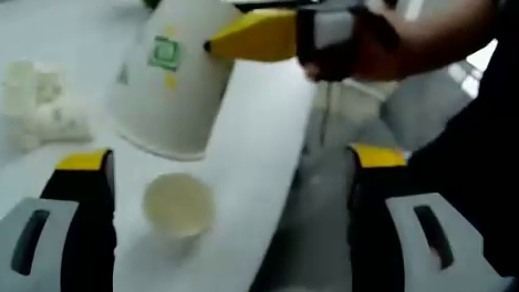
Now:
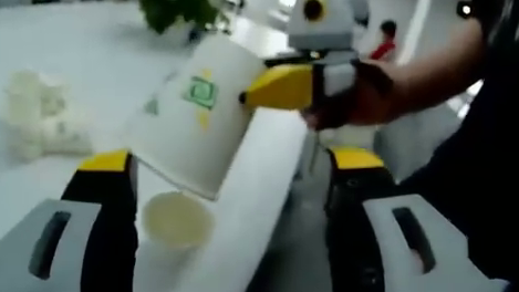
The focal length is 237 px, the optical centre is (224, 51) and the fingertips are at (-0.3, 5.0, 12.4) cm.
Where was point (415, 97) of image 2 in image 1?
[426, 54]
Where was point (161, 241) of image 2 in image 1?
[162, 229]
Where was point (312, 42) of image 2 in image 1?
out of view
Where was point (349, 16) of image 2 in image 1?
out of view
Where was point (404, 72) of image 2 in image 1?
[412, 28]
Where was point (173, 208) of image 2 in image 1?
[175, 190]
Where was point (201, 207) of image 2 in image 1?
[204, 188]
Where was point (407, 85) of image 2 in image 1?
[417, 42]
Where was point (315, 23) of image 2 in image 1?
out of view
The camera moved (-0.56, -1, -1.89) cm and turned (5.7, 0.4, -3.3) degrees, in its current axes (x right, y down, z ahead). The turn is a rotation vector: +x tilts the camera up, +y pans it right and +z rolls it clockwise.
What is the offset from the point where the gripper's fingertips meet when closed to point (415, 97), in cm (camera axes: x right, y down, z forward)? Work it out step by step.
Same point in image 1: (426, 54)
Lens distortion: too large to triangulate
Depth by eye: about 21.1 cm
Right of the camera: about 22.9 cm
Down from the camera: about 5.6 cm
Offset = (right, down, depth) - fingertips = (22.9, 5.6, 21.1) - (-0.3, 5.0, 12.4) = (23.2, 0.6, 8.7) cm
Would the fingertips close on that exact spot? no
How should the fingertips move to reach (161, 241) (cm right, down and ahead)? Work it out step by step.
Same point in image 1: (162, 229)
Lens distortion: too large to triangulate
Depth by eye: about 15.5 cm
Right of the camera: about -5.8 cm
Down from the camera: about 17.1 cm
Offset = (right, down, depth) - fingertips = (-5.8, 17.1, 15.5) - (-0.3, 5.0, 12.4) = (-5.5, 12.1, 3.1) cm
Would the fingertips close on that exact spot? no
